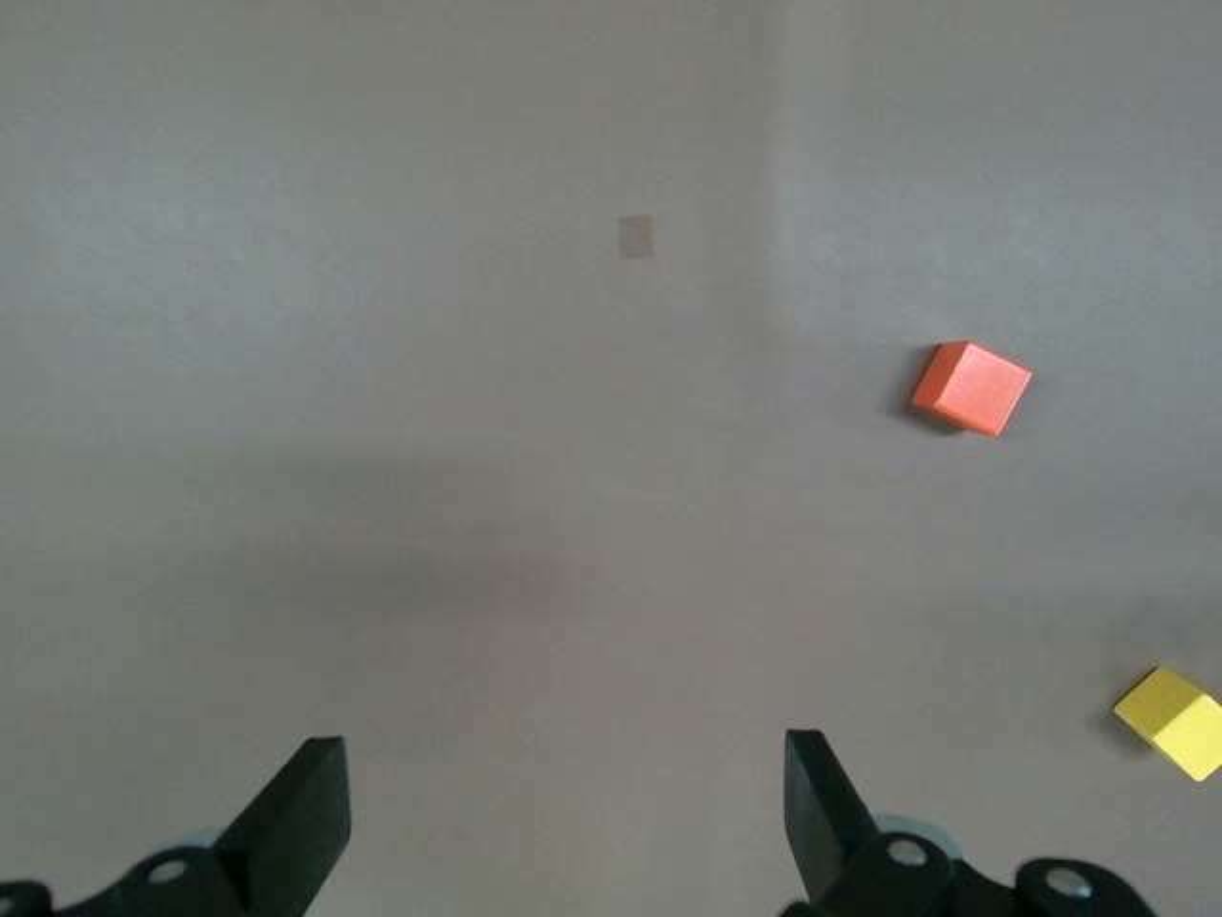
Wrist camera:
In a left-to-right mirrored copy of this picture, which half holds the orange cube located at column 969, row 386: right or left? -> left
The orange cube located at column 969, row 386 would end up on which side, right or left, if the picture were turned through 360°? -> right
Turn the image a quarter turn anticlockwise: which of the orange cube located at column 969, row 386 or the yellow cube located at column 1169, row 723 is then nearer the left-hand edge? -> the orange cube
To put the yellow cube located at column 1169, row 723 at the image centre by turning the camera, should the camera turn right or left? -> right
